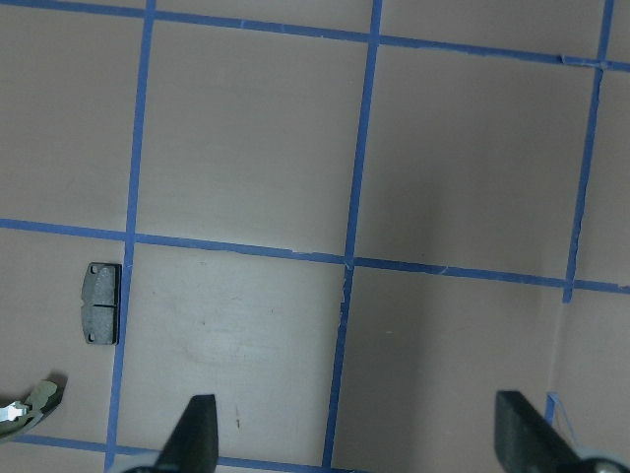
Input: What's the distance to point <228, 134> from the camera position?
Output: 48.1 centimetres
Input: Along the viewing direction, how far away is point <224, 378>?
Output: 50.2 centimetres
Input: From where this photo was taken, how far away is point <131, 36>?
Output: 47.2 centimetres
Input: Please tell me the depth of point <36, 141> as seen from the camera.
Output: 48.0 centimetres
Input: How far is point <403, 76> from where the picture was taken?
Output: 47.7 centimetres
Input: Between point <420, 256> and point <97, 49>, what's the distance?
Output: 40.4 centimetres
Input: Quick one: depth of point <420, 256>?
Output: 49.2 centimetres
